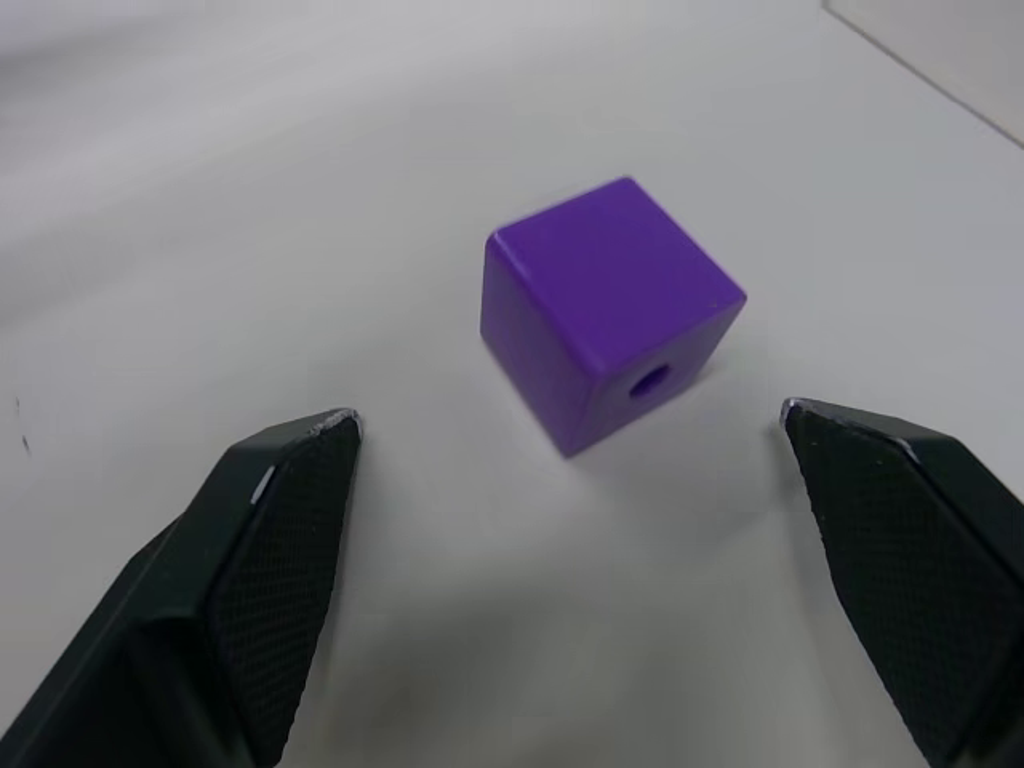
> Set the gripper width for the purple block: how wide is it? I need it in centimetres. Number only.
3.7
